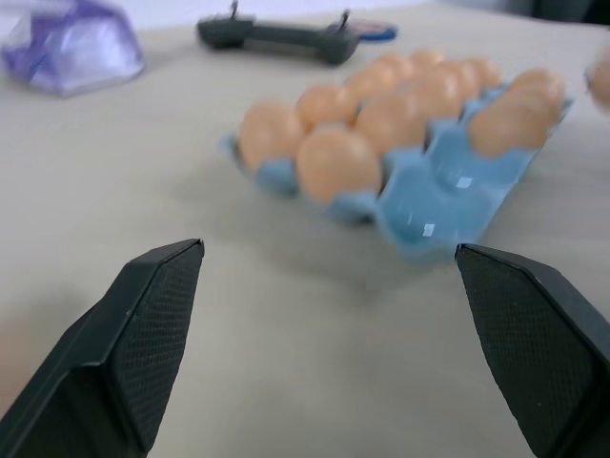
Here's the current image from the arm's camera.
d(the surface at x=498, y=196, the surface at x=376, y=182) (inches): 2.2
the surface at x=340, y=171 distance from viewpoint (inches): 6.7
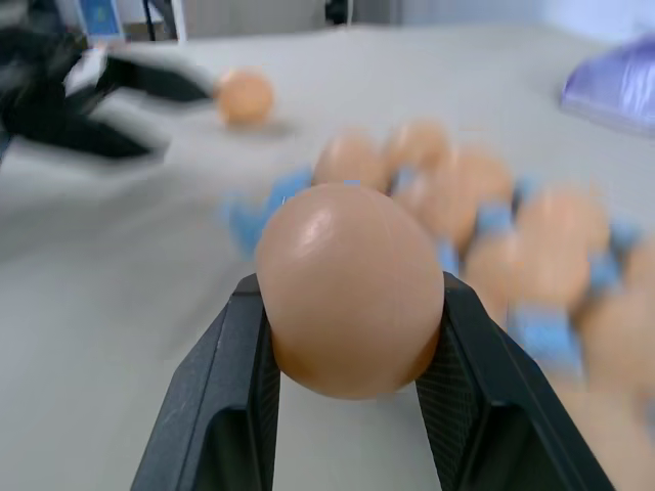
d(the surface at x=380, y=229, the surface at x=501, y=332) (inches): 1.1
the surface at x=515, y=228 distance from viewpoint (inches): 6.8
